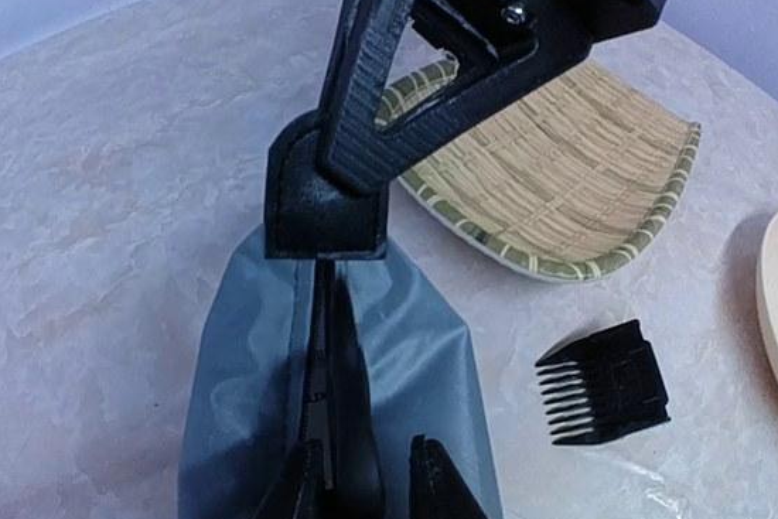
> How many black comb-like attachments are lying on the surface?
One
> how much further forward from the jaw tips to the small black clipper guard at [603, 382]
0.080 metres
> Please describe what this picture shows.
The picture shows a grey-blue zippered pouch beneath black gripper parts on a pale marbled surface, with a woven tray and a black comb-like attachment to its right.
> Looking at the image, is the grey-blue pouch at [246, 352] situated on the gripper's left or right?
left
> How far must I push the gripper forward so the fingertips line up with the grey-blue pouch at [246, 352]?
0.025 metres
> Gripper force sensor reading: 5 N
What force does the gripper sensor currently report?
The gripper force sensor reports 5 N.
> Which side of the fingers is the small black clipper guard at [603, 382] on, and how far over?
right 0.107 metres
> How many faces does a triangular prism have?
A triangular prism has five faces.
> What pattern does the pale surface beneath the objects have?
A marbled pattern
